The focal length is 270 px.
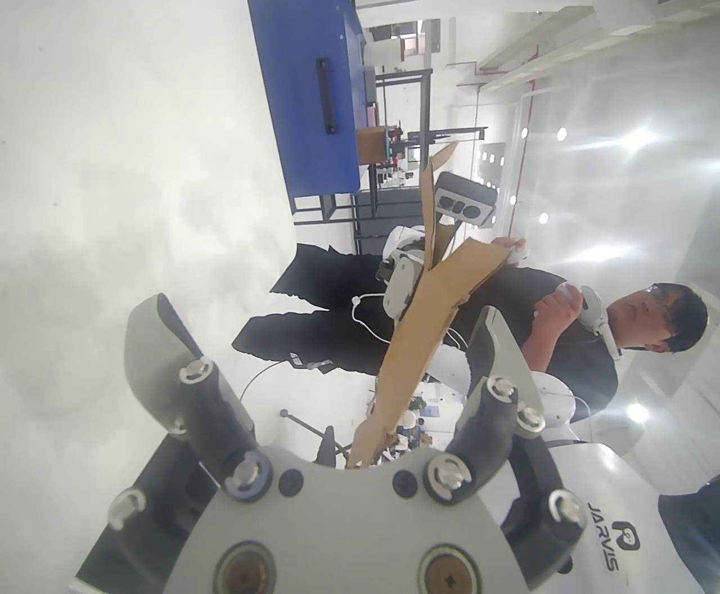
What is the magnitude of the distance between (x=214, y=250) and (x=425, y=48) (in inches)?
285.97

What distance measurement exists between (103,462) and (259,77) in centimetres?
60.1

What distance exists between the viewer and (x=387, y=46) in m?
0.904

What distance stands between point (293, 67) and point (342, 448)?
2322 mm

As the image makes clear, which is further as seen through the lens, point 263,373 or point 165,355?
point 263,373

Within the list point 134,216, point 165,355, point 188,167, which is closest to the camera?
point 165,355

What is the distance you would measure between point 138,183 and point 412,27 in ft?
23.952

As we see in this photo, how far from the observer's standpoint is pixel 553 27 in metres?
4.379

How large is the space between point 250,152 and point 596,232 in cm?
584.4

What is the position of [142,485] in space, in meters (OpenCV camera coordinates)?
(-0.055, 0.050, 0.067)

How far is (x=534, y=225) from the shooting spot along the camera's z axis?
5.574 m

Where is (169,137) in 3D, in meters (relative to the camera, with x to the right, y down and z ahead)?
(-0.197, -0.174, 0.282)

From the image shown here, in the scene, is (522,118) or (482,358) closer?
(482,358)

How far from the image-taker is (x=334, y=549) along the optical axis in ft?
0.154

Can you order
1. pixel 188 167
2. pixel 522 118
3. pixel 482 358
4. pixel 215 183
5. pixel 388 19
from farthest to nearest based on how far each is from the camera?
pixel 522 118
pixel 388 19
pixel 215 183
pixel 188 167
pixel 482 358

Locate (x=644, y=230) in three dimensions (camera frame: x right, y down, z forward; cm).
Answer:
(429.7, -97.5, 360.8)

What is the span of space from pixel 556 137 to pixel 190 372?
6967 mm

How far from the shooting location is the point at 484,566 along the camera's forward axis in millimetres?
45

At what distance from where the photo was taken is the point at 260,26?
498 millimetres

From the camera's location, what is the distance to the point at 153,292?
0.861 feet

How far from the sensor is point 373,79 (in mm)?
1011

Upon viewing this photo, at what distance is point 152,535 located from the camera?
0.192ft

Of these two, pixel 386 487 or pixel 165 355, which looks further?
pixel 165 355
